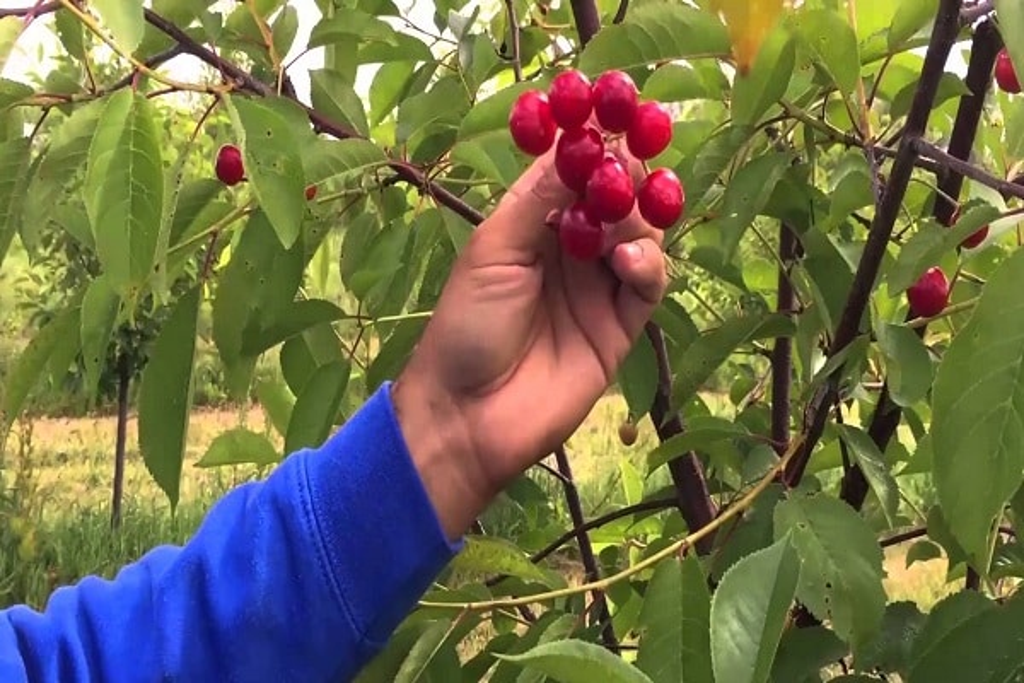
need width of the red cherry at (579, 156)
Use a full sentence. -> The red cherry at (579, 156) has a width of 22 millimetres.
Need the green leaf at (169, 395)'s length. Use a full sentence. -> In real life, the green leaf at (169, 395) is about 93 millimetres long.
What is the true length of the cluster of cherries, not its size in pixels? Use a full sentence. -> A ruler laid along the cluster of cherries would read about 65 millimetres.
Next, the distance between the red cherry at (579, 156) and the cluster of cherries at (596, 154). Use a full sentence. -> From the red cherry at (579, 156) to the cluster of cherries at (596, 154) it is 6 millimetres.
